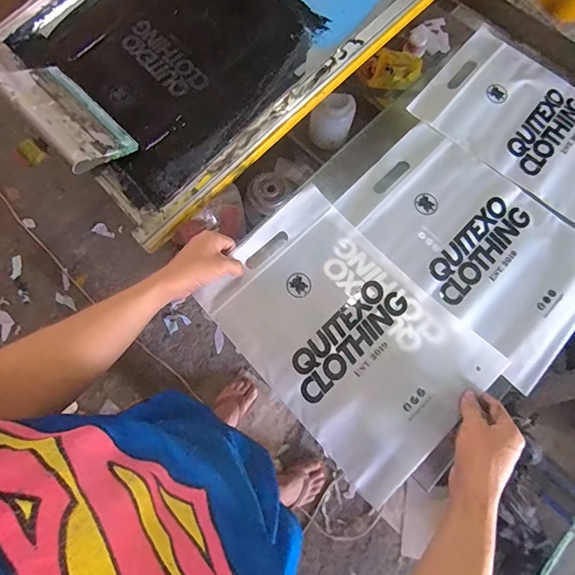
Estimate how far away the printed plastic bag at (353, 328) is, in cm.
56.7
